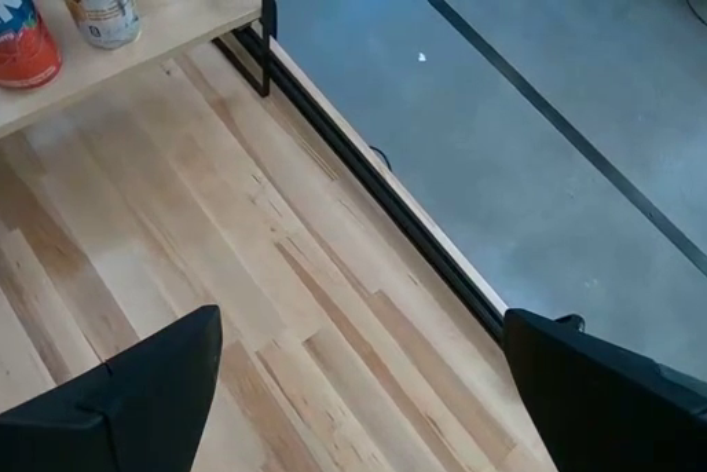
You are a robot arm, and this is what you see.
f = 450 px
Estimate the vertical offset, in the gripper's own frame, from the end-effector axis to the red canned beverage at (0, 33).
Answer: up by 9.0cm
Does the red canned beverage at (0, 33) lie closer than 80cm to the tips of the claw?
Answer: yes
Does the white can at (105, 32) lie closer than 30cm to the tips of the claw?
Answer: no
